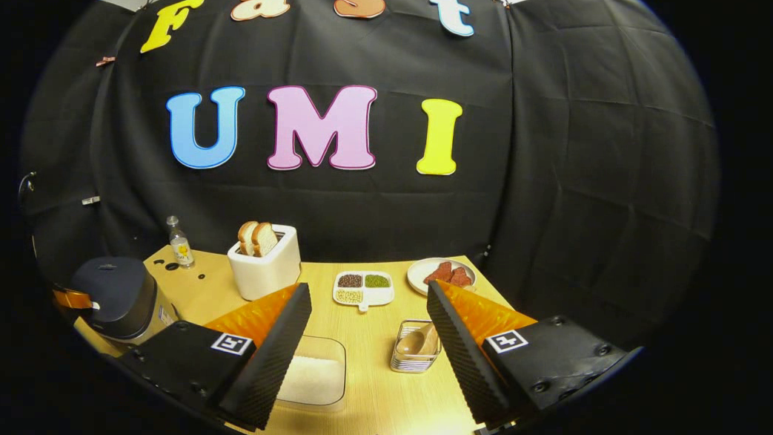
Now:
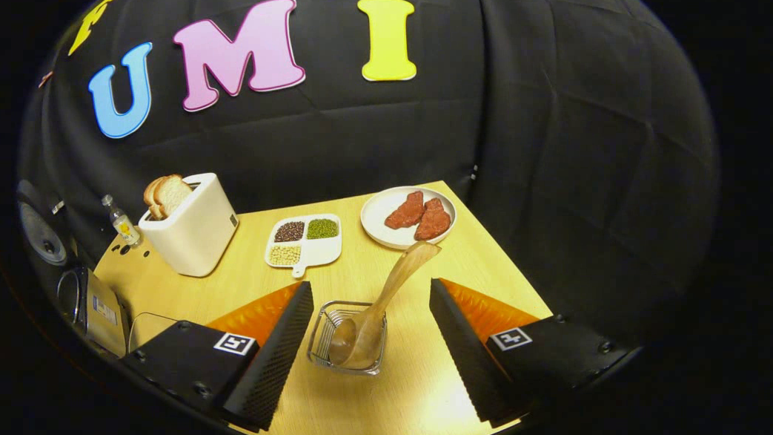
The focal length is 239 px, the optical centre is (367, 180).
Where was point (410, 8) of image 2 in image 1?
[459, 111]
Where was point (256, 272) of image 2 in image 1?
[324, 306]
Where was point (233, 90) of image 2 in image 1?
[315, 161]
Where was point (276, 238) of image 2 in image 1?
[340, 284]
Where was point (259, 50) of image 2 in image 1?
[343, 132]
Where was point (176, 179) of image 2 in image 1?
[268, 226]
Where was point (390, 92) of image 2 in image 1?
[434, 183]
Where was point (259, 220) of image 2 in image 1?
[319, 269]
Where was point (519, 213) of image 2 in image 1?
[521, 282]
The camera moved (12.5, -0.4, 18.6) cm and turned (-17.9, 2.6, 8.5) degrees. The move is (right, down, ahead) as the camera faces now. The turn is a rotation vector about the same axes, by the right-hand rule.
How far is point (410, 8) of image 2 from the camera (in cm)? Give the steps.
Match in image 1: (459, 111)
Lens distortion: too large to triangulate
Depth by eye ≈ 52.6 cm
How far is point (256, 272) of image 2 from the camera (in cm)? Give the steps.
Match in image 1: (324, 306)
Lens distortion: too large to triangulate
Depth by eye ≈ 39.2 cm
